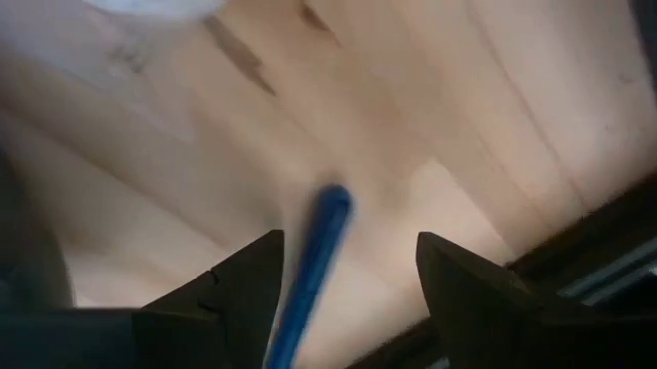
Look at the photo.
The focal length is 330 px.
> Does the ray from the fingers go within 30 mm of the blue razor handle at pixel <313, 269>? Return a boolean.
True
